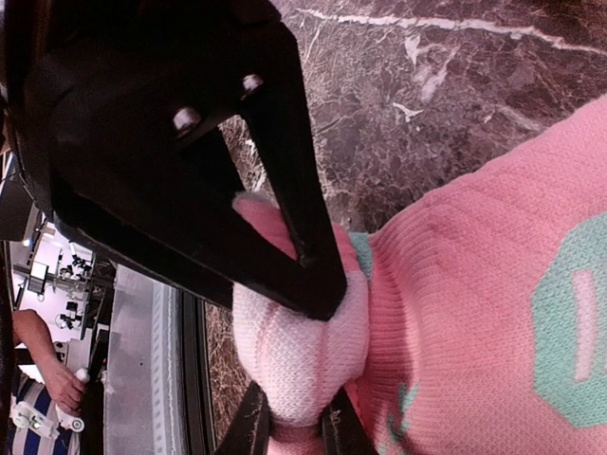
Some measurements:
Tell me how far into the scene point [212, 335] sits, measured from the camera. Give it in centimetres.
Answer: 18.1
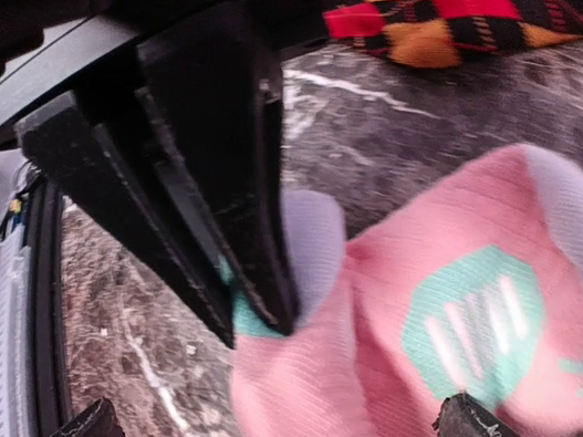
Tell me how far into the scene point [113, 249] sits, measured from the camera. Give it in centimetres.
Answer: 22.0
